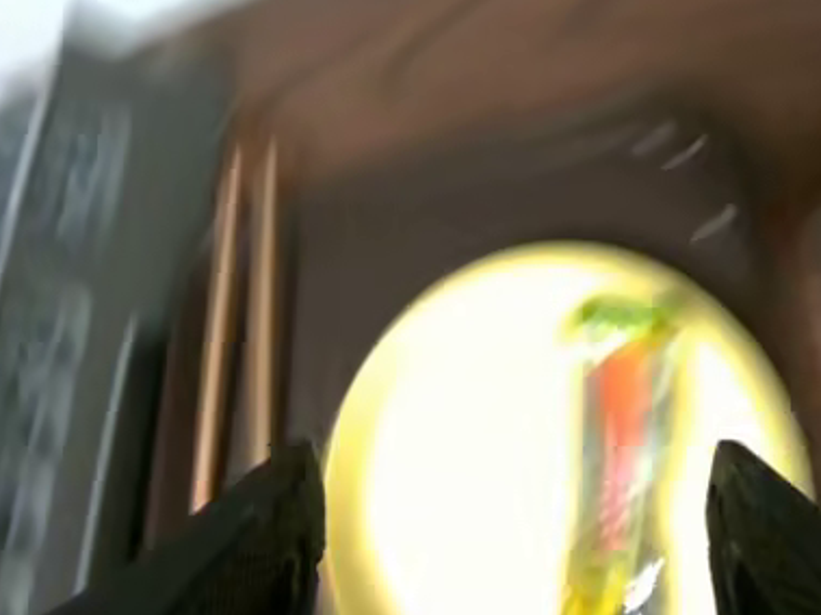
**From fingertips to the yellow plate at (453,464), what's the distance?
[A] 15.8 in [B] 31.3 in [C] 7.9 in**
C

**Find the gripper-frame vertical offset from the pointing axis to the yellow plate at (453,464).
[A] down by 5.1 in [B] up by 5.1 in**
A

